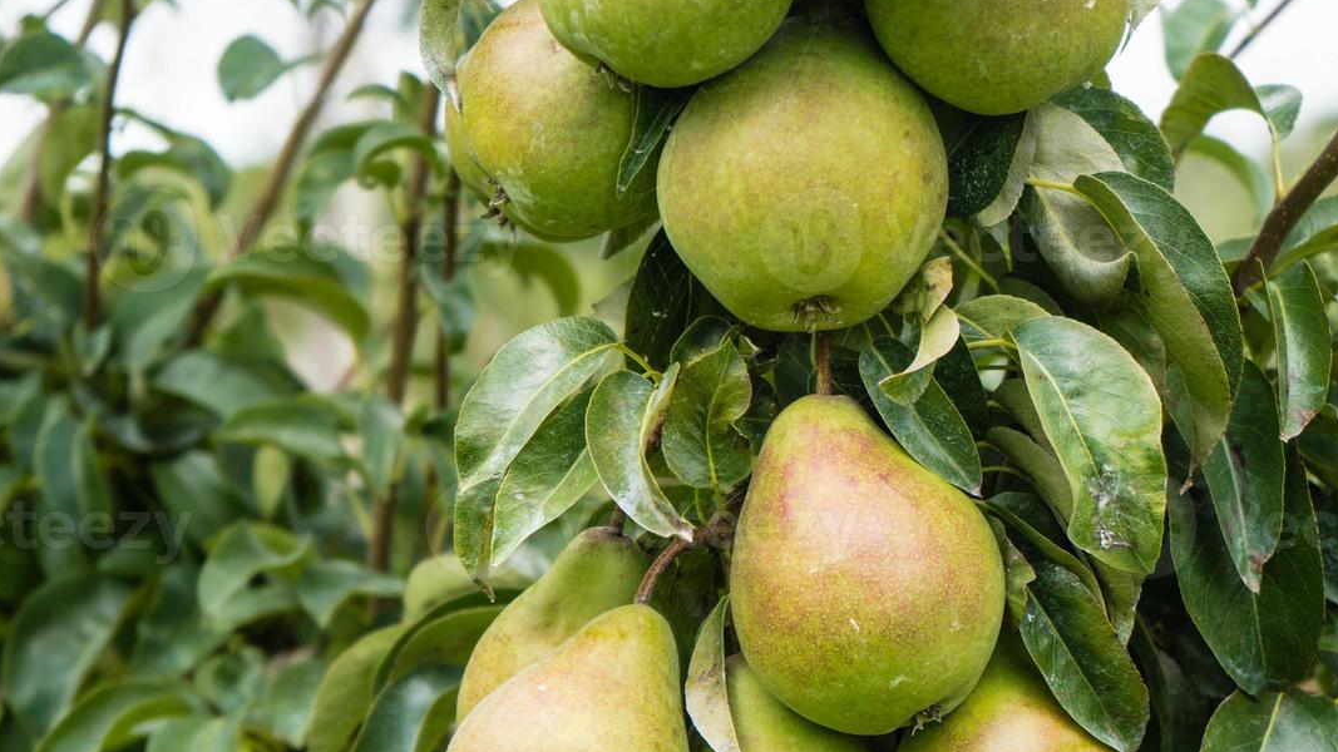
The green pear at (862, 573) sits 590 mm from the camera.
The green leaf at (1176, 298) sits 626 mm from the camera.
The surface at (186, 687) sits 896 mm from the camera.
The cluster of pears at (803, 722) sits 630 mm from the camera.
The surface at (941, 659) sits 596 mm from the camera.
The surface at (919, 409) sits 625 mm from the camera.
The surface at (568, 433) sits 640 mm from the camera.
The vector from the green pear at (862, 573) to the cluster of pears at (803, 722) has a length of 58 mm.
